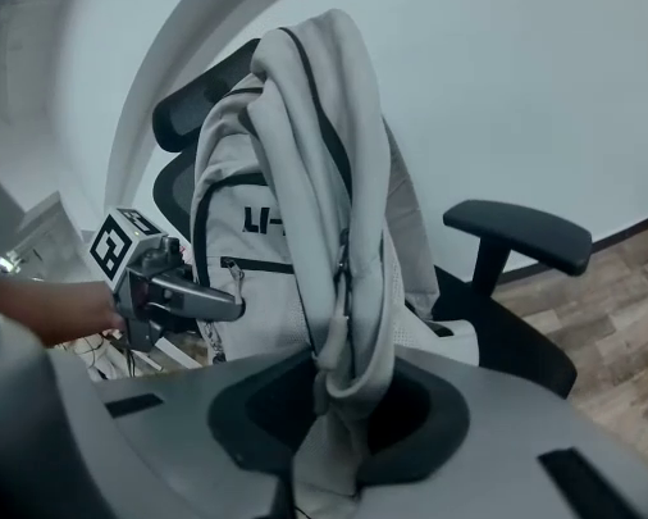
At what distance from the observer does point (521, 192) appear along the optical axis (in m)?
0.396

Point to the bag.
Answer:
[258,227]

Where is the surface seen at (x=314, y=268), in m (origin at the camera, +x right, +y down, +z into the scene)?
(-0.004, 0.004, 0.089)

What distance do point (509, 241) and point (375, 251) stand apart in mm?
310

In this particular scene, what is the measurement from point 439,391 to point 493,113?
0.619 meters

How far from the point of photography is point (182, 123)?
0.364 meters

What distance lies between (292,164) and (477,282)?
452 millimetres

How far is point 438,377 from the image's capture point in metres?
0.060

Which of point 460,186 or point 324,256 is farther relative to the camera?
point 460,186

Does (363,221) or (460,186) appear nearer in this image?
(363,221)

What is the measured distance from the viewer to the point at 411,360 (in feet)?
0.246

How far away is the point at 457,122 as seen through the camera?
34.8 centimetres

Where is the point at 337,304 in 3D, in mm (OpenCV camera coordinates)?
(6, 22, 93)

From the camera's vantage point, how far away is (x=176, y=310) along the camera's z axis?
19.0 cm

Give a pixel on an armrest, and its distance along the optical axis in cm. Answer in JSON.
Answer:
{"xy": [521, 230], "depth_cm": 22.5}

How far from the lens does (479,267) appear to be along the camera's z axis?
1.059ft

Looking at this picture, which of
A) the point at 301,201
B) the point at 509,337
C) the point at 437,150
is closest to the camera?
the point at 301,201

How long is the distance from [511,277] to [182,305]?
113.1 centimetres

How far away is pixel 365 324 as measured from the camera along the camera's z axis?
89 millimetres
